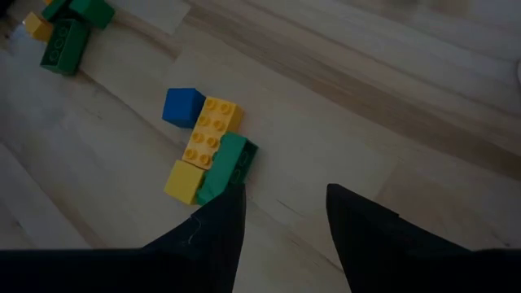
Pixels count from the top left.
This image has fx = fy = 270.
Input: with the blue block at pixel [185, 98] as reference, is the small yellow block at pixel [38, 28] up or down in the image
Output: up
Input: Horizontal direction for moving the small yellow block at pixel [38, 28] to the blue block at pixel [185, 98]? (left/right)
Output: right
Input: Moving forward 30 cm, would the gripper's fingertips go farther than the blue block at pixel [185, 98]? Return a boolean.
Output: true
